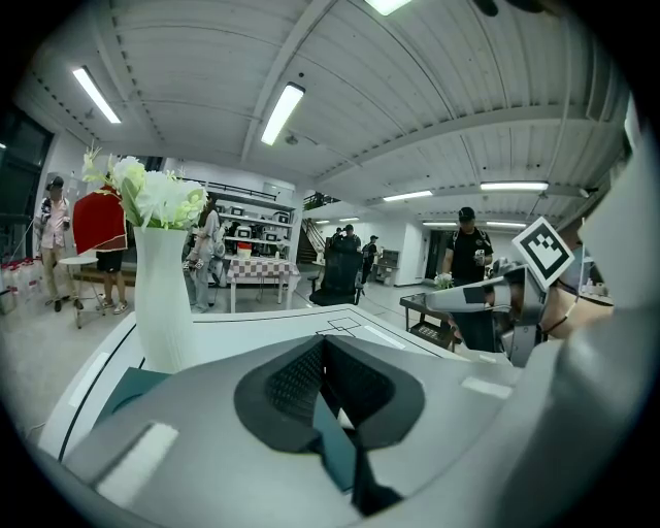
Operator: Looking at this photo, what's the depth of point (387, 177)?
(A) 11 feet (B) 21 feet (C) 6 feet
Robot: A
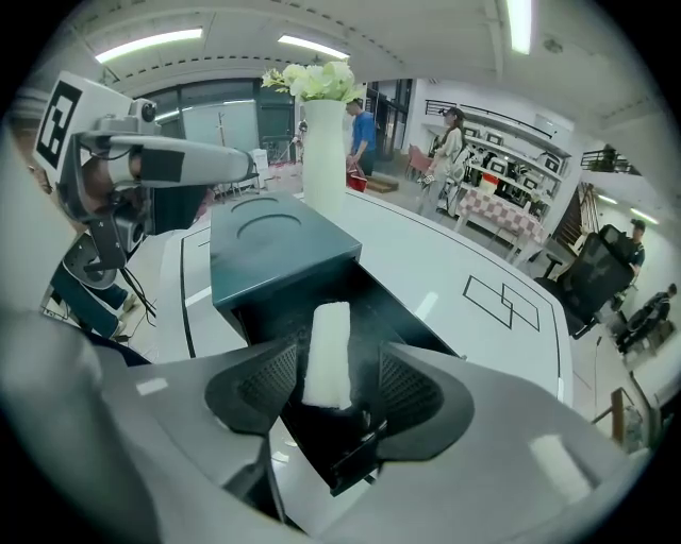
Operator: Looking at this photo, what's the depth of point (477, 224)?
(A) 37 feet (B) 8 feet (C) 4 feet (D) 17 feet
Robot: B
